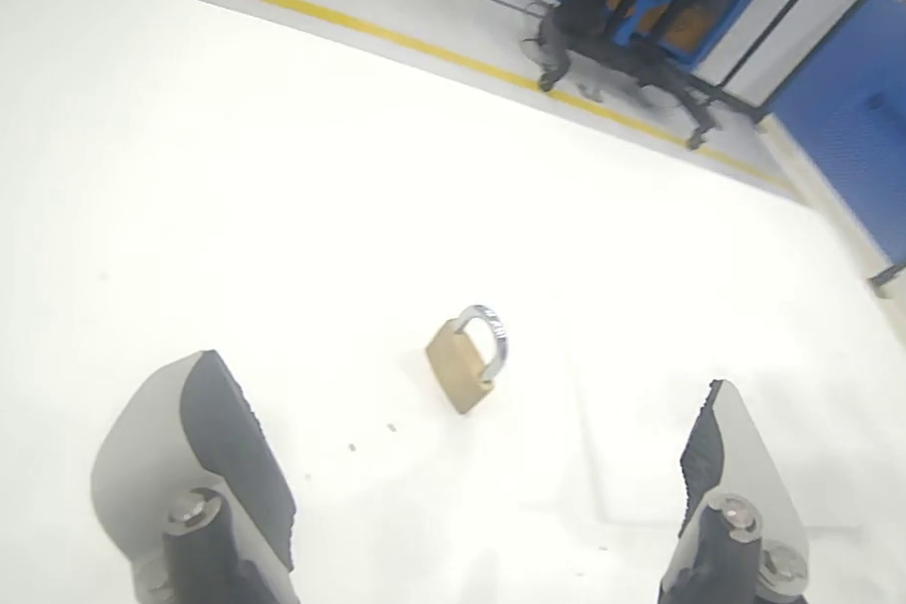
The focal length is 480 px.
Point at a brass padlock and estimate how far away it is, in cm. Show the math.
Location: (460, 370)
Edge pixels: (448, 320), (492, 387)
Size in the image = √((492 - 448)² + (387 - 320)²) = 80 px
True size ≈ 4.2 cm
Depth = focal length × true size / size in the image = 480 × 4.2 / 80 = 25.2 cm
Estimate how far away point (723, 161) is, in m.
2.731
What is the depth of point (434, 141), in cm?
38.8
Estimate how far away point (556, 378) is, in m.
0.319
